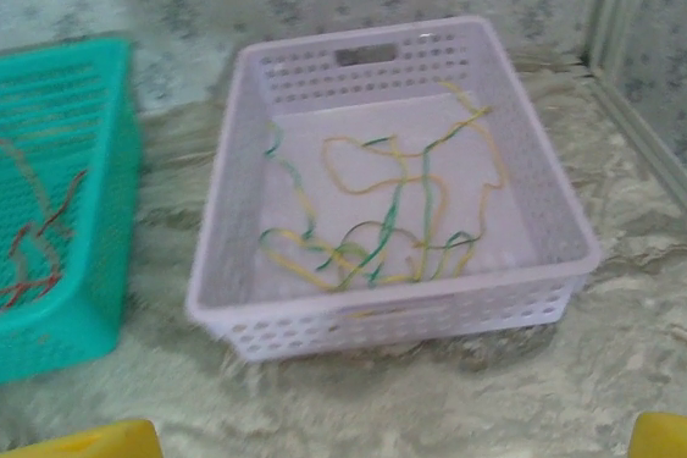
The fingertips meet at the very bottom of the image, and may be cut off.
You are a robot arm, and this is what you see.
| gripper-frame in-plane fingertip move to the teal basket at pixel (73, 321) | Left: 20.9 centimeters and down: 9.8 centimeters. |
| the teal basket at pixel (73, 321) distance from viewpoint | 31.1 centimeters. |
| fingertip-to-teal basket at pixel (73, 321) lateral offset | Left: 20.9 centimeters. |
